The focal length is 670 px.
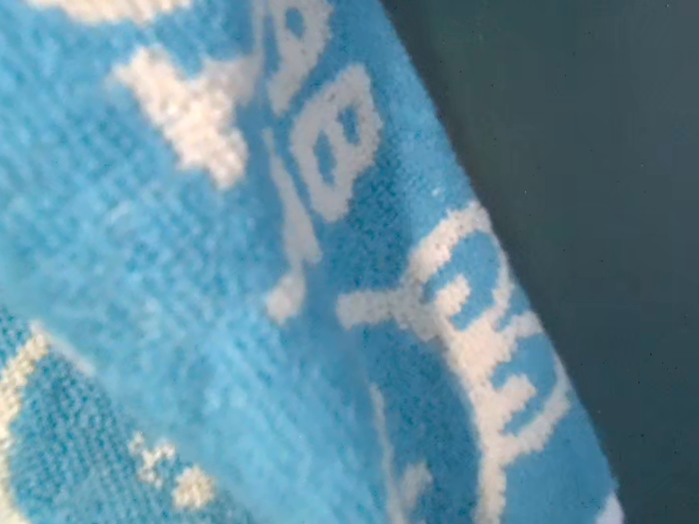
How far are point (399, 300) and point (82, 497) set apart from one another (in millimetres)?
56

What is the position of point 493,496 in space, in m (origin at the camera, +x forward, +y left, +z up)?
(0.119, -0.025, -0.038)

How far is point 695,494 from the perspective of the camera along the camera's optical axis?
14.6cm

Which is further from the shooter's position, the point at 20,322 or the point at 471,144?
the point at 471,144

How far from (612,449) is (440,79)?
0.259ft

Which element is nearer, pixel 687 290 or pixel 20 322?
pixel 20 322

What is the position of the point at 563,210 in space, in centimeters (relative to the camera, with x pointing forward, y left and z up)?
(13.3, -4.3, 1.0)

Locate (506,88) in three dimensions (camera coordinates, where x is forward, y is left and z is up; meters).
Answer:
(0.128, -0.031, 0.032)

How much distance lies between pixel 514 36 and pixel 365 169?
4.5cm

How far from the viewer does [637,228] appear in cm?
13.8

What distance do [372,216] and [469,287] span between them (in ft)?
0.07

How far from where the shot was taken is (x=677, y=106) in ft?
0.46

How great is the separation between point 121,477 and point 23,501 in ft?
0.04

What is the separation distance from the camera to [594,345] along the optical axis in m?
0.14

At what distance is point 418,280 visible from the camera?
113 mm

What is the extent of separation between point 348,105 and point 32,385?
0.202 ft

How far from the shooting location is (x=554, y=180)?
132 millimetres

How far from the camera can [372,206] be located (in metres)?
0.11

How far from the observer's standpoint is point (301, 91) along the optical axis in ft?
0.33

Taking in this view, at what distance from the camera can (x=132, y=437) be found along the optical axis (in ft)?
0.34

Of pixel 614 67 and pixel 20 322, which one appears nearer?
pixel 20 322
